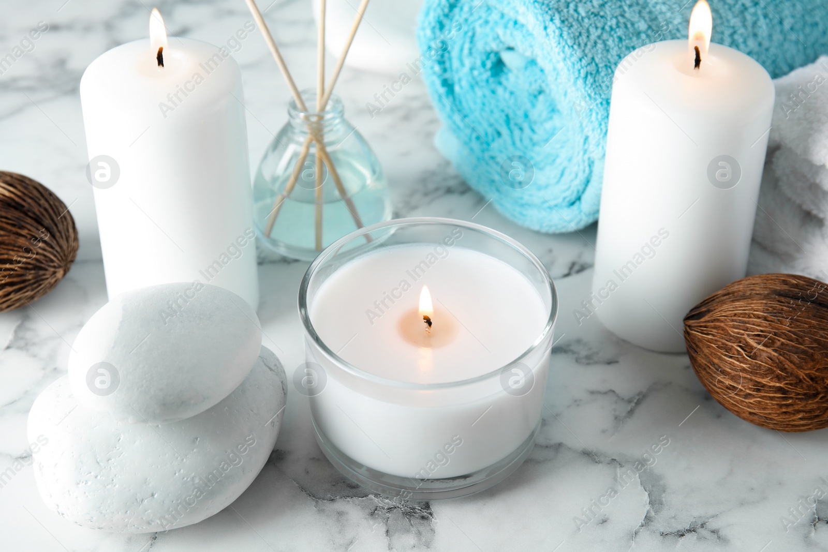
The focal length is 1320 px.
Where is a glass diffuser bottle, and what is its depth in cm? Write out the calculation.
Position in the image: (313, 186)
Endpoints: (293, 257), (341, 102)
Span in pixels = sqrt((341 - 293)**2 + (257 - 102)**2) = 162 px
True span ~ 7.7 cm
Depth = focal length * true span / span in pixels = 1320 * 7.7 / 162 = 62.7 cm
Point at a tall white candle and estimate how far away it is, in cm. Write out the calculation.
Position in the image: (169, 165)
Endpoints: (155, 12), (190, 280)
Span in pixels = sqrt((190 - 155)**2 + (280 - 12)**2) = 270 px
True span ~ 11.2 cm
Depth = focal length * true span / span in pixels = 1320 * 11.2 / 270 = 54.8 cm
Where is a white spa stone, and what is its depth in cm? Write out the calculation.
Position in the image: (155, 456)
Endpoints: (35, 478), (277, 434)
Span in pixels = sqrt((277 - 35)**2 + (478 - 434)**2) = 246 px
True span ~ 9.2 cm
Depth = focal length * true span / span in pixels = 1320 * 9.2 / 246 = 49.4 cm
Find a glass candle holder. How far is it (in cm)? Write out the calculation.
Position in the image: (433, 372)
Endpoints: (420, 499), (430, 219)
Span in pixels = sqrt((430 - 420)**2 + (499 - 219)**2) = 280 px
True span ~ 11.0 cm
Depth = focal length * true span / span in pixels = 1320 * 11.0 / 280 = 51.9 cm
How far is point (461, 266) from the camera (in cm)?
55.6
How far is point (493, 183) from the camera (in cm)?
65.6
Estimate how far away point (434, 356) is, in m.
0.514
